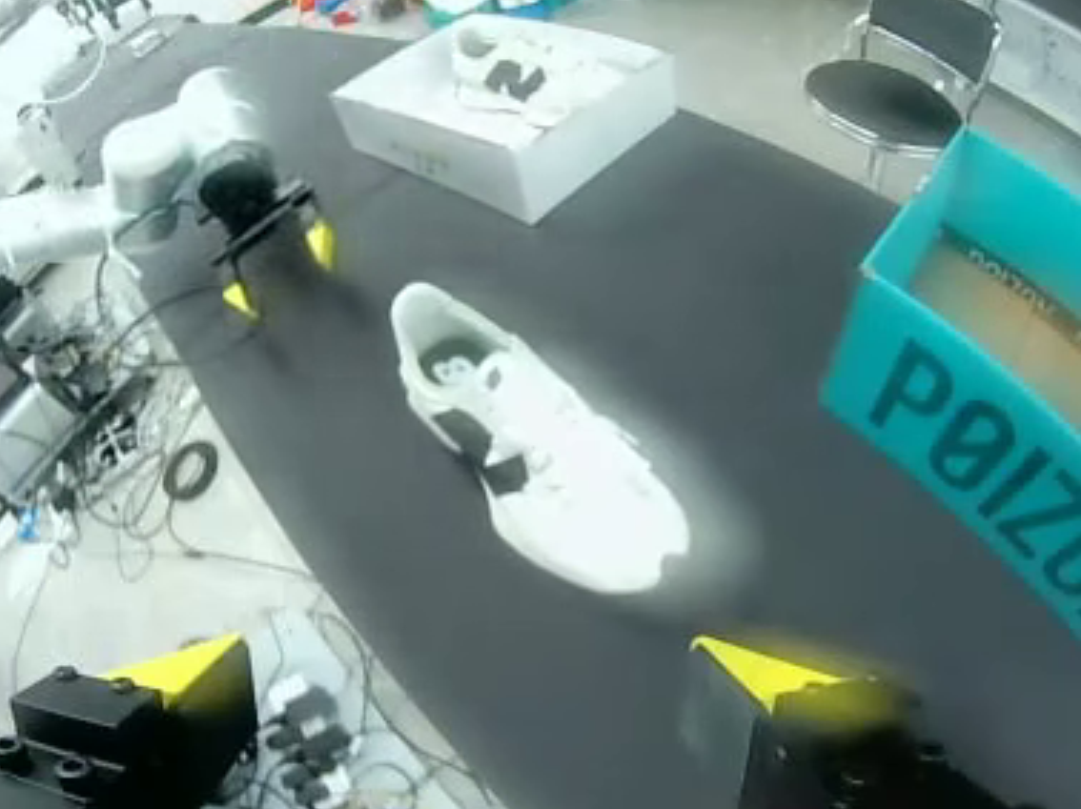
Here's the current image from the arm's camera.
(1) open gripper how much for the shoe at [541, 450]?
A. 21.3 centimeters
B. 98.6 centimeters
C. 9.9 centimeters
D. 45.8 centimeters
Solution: C. 9.9 centimeters
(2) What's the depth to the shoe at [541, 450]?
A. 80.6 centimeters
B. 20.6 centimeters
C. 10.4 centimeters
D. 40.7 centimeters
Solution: D. 40.7 centimeters
